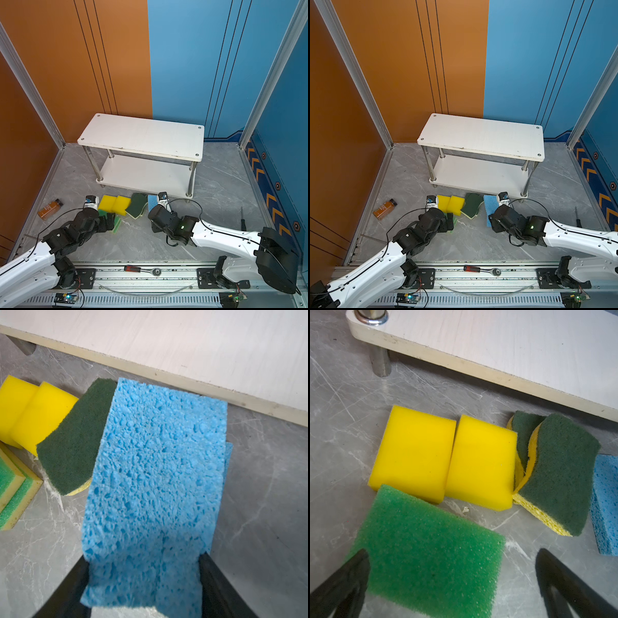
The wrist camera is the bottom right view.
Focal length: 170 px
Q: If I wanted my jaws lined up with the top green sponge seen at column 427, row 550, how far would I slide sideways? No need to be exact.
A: Left: 2 centimeters
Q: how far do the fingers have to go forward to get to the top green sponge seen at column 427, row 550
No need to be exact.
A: 3 centimeters
